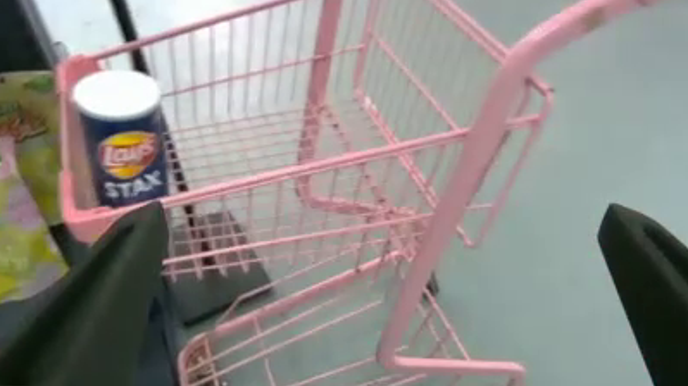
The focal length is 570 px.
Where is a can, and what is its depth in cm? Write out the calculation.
Position in the image: (116, 95)
Opposite edges: (87, 145), (166, 125)
Apparent size = √((166 - 87)² + (145 - 125)²) = 81 px
Real size ≈ 6.7 cm
Distance = focal length × real size / apparent size = 570 × 6.7 / 81 = 47.1 cm
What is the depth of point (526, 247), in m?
1.474
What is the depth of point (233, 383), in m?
1.196
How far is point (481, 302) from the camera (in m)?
1.359
